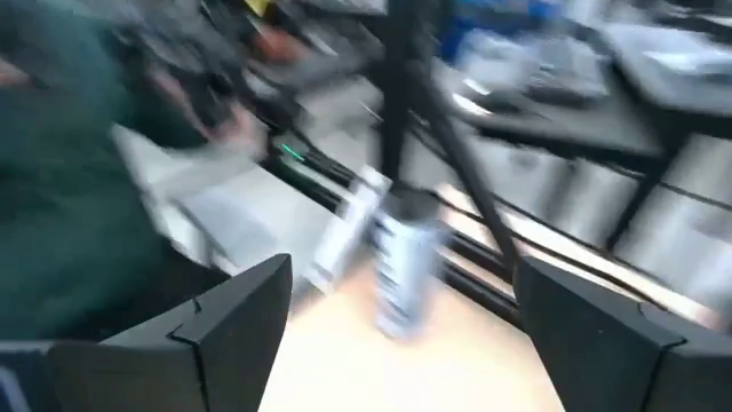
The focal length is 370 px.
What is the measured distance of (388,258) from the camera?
31.4 cm

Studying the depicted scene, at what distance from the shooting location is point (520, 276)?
0.10 m

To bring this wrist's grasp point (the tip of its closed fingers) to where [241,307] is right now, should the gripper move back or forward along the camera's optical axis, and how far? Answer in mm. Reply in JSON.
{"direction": "back", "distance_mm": 36}

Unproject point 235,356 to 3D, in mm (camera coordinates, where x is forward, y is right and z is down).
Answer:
(71, -26, 29)

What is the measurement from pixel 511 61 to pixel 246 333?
3.092 ft

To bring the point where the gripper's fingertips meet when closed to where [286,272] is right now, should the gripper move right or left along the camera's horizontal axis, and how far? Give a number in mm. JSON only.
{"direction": "left", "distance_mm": 33}

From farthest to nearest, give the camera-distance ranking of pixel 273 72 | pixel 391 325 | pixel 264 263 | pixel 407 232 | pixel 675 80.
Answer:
pixel 675 80 > pixel 273 72 > pixel 391 325 > pixel 407 232 > pixel 264 263

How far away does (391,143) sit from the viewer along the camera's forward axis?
0.39 m

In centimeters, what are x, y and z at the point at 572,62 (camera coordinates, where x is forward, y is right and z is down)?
(83.8, 46.4, -33.2)

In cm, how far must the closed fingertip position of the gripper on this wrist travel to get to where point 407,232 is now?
17.9

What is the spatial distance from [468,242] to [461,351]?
14.4cm

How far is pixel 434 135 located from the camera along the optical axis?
35.6cm

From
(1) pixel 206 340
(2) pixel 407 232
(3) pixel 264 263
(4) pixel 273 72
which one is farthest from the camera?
(4) pixel 273 72

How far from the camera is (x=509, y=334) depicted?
389 millimetres

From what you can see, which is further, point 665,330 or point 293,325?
point 293,325

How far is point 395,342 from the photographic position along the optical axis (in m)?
0.38

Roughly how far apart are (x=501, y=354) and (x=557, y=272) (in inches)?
12.69

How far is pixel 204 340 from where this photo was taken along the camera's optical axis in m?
0.06

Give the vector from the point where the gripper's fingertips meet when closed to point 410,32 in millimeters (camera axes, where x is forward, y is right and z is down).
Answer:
(209, 24, -170)

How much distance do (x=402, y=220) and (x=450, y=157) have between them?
0.345 feet

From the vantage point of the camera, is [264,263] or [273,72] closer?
[264,263]

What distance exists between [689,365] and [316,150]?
0.59 meters

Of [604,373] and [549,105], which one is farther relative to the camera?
[549,105]

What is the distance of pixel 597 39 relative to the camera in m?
0.86

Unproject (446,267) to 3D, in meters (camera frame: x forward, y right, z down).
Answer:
(0.444, 0.093, 0.072)

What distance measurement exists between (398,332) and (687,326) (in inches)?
12.75

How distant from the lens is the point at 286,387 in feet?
1.11
